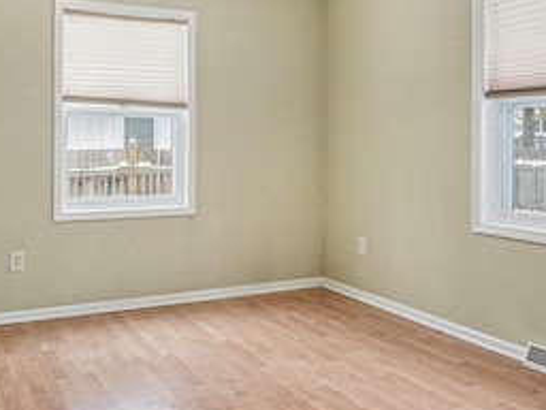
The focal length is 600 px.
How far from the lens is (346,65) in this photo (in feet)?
15.1

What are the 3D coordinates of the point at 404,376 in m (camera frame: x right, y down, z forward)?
(0.63, 0.84, 3.15)

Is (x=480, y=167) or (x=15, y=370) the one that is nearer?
(x=15, y=370)

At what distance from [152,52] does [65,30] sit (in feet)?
2.04

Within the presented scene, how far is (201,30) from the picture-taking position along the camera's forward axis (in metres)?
4.28

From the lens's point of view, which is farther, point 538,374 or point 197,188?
point 197,188

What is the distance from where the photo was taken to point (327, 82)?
4830mm

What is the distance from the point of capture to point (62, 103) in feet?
12.5

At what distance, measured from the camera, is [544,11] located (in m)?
3.24

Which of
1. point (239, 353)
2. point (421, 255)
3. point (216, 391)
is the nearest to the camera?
point (216, 391)

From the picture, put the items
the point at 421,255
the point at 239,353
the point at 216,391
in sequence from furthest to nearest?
1. the point at 421,255
2. the point at 239,353
3. the point at 216,391

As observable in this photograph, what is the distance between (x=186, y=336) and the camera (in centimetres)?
364

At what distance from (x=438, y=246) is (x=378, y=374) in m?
1.09

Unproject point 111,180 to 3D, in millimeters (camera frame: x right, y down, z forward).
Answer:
(-1154, -178, 4161)

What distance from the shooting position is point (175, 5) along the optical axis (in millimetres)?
4169

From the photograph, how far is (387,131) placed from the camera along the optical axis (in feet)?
14.0

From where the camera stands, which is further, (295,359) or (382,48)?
(382,48)

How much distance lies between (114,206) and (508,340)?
8.48 ft

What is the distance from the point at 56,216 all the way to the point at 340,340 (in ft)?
6.40

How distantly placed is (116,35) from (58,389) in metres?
2.36

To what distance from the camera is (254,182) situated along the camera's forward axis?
4.63 meters

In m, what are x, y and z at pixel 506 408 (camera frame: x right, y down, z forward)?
(0.99, 0.87, 2.81)

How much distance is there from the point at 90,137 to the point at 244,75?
125cm
